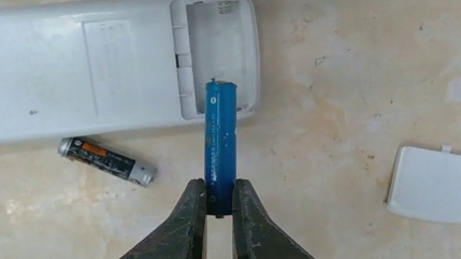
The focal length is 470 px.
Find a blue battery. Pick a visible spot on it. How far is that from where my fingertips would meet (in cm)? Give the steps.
Where the fingertips would meet: pixel (223, 191), depth ~ 14.9 cm
Blue battery: pixel (220, 90), depth ~ 14.4 cm
Forward = object depth - fingertip depth = 14.4 - 14.9 = -0.5 cm
Right of the fingertips ~ -0.1 cm
Down from the fingertips ~ -3.2 cm
Distance = sqrt(forward**2 + right**2 + down**2) = sqrt((-0.5)**2 + (-0.1)**2 + (-3.2)**2) = 3.2 cm
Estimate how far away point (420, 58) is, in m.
0.217
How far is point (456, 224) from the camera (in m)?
0.237
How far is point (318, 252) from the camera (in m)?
0.234
